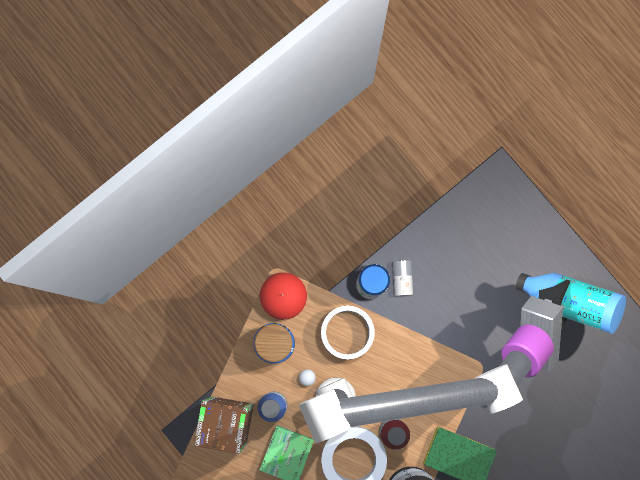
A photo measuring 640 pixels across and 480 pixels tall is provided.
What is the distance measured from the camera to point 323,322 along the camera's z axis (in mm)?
2041

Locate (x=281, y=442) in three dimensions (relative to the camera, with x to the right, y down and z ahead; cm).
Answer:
(-6.7, 35.3, 203.9)

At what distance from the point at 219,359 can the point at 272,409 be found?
77.4 cm

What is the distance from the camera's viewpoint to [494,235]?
6.906 ft

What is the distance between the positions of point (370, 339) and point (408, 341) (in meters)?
0.085

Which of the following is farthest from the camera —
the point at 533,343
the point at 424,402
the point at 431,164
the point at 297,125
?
the point at 431,164

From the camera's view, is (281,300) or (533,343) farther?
(281,300)

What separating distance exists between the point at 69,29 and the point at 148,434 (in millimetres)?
968

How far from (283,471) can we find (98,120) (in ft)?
3.568

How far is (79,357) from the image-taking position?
2693mm

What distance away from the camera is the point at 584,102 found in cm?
275.2

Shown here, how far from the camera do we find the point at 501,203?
2.111 m

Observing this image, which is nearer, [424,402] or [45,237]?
[424,402]

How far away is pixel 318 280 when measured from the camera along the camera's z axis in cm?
271.0

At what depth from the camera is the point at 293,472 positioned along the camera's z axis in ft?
6.674

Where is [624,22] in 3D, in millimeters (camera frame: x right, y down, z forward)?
(721, -515, 2771)

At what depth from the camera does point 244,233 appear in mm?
2721
